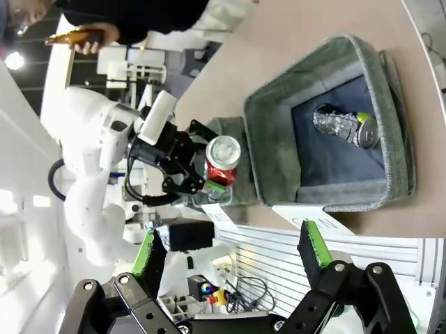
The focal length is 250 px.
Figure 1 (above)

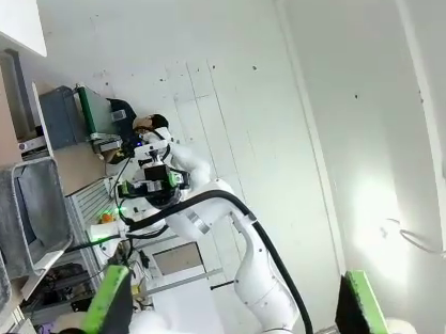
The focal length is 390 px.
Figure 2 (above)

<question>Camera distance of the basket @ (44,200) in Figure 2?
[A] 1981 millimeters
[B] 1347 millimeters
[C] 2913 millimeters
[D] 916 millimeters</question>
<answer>D</answer>
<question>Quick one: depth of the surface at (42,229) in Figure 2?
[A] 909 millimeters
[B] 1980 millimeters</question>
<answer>A</answer>
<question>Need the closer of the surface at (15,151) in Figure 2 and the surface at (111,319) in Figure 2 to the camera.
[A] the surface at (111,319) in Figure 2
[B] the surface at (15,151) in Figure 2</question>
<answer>A</answer>
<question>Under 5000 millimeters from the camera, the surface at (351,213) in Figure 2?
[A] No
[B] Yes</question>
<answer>B</answer>
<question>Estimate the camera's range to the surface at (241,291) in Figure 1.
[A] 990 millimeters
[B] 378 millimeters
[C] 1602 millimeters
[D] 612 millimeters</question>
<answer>A</answer>
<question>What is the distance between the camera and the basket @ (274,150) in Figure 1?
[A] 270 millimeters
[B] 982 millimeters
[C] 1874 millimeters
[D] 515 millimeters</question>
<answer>D</answer>
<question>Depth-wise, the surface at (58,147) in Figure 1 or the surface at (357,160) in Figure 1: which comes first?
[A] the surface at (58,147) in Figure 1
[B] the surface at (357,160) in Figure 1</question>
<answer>B</answer>
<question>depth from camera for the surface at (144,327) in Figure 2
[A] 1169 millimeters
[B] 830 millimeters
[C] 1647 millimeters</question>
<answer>B</answer>
